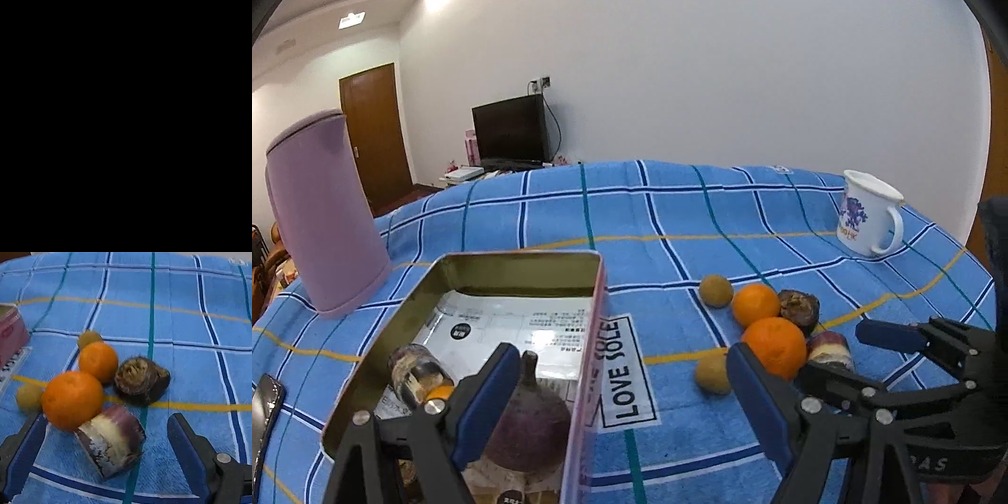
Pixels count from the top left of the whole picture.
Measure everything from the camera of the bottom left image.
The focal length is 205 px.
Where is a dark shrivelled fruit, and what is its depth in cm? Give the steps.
Position in the image: (141, 381)
Opposite edges: (117, 369), (163, 395)
Apparent size = √((163 - 117)² + (395 - 369)²) = 53 px
True size ≈ 4.2 cm
Distance = focal length · true size / apparent size = 205 · 4.2 / 53 = 16.2 cm
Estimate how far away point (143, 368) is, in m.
0.159
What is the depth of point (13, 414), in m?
0.165
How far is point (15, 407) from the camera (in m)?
0.171
